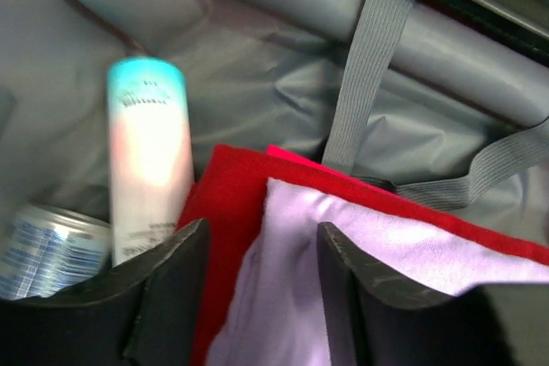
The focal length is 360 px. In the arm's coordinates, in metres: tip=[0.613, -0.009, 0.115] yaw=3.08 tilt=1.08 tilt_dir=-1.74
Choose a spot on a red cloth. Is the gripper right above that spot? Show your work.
Red cloth: pixel (228, 196)
Where the gripper would land: (261, 228)
Error right in the image: about -0.014 m
Error up in the image: about 0.014 m
Image right, in the arm's axes = (cos(yaw), sin(yaw)) = (cos(3.08), sin(3.08)) = (-0.998, 0.062)
Image up, in the arm's axes = (-sin(yaw), cos(yaw)) = (-0.062, -0.998)
Move = error right * image right + error up * image up = -0.014 * (-0.998, 0.062) + 0.014 * (-0.062, -0.998) = (0.013, -0.015) m
New position = tip + move = (0.613, -0.009) + (0.013, -0.015) = (0.626, -0.024) m
Length of the move = sqrt(0.013^2 + (-0.015)^2) = 0.01985 m
Lined up (within 0.02 m)? 0.01985 < 0.02, so yes
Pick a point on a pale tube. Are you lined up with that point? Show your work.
Pale tube: pixel (150, 138)
Where the gripper would land: (261, 228)
Error right in the image: about -0.054 m
Error up in the image: about 0.049 m
Image right, in the arm's axes = (cos(yaw), sin(yaw)) = (cos(3.08), sin(3.08)) = (-0.998, 0.062)
Image up, in the arm's axes = (-sin(yaw), cos(yaw)) = (-0.062, -0.998)
Move = error right * image right + error up * image up = -0.054 * (-0.998, 0.062) + 0.049 * (-0.062, -0.998) = (0.051, -0.052) m
New position = tip + move = (0.613, -0.009) + (0.051, -0.052) = (0.664, -0.061) m
Length of the move = sqrt(0.051^2 + (-0.052)^2) = 0.073 m
Lined up (within 0.02 m)? 0.073 >= 0.02, so no
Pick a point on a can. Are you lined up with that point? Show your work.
Can: pixel (59, 246)
Where the gripper would land: (261, 228)
Error right in the image: about -0.094 m
Error up in the image: about -0.007 m
Image right, in the arm's axes = (cos(yaw), sin(yaw)) = (cos(3.08), sin(3.08)) = (-0.998, 0.062)
Image up, in the arm's axes = (-sin(yaw), cos(yaw)) = (-0.062, -0.998)
Move = error right * image right + error up * image up = -0.094 * (-0.998, 0.062) + (-0.007) * (-0.062, -0.998) = (0.094, 0.001) m
New position = tip + move = (0.613, -0.009) + (0.094, 0.001) = (0.707, -0.008) m
Length of the move = sqrt(0.094^2 + 0.001^2) = 0.094 m
Lined up (within 0.02 m)? 0.094 >= 0.02, so no
